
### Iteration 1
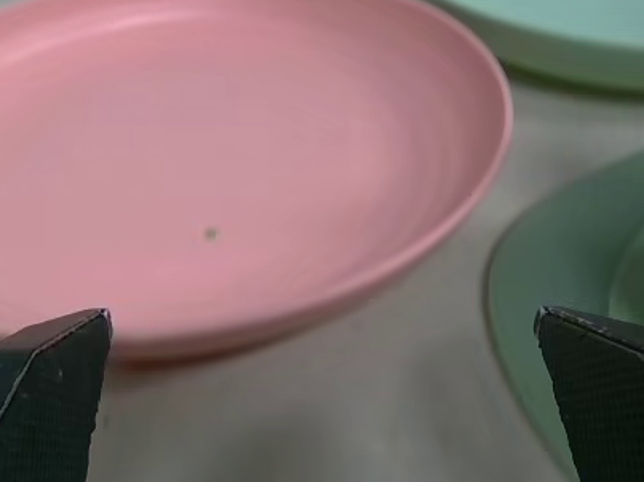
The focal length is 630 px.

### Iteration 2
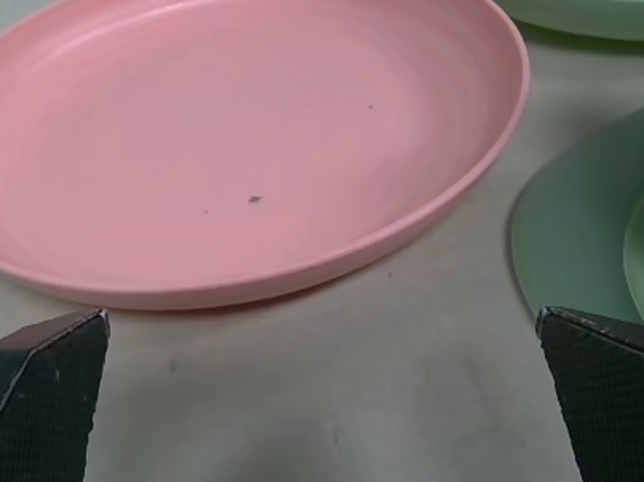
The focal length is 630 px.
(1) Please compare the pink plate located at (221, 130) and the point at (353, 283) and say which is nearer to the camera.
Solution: The point at (353, 283)
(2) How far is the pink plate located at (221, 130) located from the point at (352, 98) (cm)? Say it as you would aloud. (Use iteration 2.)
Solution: Five centimetres
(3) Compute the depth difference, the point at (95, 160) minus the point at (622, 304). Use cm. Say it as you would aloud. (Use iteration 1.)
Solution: Five centimetres
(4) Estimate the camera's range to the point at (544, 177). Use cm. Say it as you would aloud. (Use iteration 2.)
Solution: Nineteen centimetres
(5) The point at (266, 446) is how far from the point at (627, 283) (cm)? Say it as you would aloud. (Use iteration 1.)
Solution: Nine centimetres
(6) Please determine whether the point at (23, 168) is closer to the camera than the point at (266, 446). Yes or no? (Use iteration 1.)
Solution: No
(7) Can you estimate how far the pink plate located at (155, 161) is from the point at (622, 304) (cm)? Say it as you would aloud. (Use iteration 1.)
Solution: Fourteen centimetres
